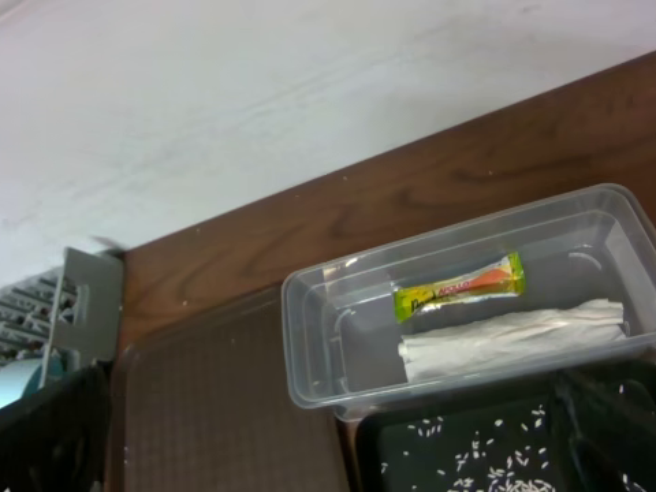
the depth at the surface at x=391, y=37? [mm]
453 millimetres, roughly.

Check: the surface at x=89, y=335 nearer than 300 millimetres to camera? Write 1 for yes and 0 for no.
0

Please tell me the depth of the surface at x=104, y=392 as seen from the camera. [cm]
I'd say 9.7 centimetres.

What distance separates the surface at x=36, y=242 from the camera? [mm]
The surface at x=36, y=242 sits about 658 millimetres away.

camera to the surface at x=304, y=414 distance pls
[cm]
About 48.7 centimetres from the camera.

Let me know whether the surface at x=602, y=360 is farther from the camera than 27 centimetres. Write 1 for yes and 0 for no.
1

